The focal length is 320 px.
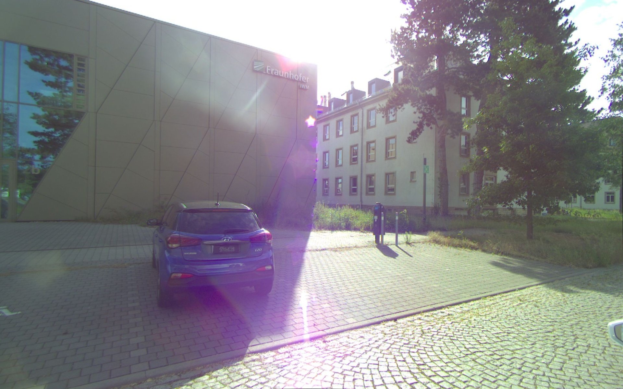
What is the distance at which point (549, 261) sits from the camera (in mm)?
8641

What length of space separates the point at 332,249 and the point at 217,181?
10.8 meters

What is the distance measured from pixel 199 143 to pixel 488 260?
14772 millimetres

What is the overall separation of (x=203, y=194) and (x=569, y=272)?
15.8 metres

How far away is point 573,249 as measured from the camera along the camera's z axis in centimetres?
907

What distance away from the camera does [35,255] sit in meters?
7.35

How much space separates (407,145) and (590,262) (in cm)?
2215

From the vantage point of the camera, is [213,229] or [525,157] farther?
[525,157]

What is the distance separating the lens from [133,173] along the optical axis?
15.8 metres

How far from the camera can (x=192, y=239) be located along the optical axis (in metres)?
4.47

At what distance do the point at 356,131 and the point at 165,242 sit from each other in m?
33.6

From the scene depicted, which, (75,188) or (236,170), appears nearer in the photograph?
(75,188)

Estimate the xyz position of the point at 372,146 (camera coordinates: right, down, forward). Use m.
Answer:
(6.58, -5.47, 36.14)

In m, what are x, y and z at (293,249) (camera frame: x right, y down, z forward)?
(-0.58, 1.45, 9.13)

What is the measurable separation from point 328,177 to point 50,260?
115ft

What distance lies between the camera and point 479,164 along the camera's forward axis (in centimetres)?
1236

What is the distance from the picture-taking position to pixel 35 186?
14.0m

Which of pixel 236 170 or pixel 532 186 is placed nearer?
pixel 532 186

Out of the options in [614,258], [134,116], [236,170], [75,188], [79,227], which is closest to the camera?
[614,258]

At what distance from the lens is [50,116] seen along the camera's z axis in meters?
31.9

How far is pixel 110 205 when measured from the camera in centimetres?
1535

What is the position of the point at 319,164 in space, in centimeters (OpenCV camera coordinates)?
(74, -414, 4303)

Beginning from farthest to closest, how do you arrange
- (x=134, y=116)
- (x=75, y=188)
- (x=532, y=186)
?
(x=134, y=116) → (x=75, y=188) → (x=532, y=186)
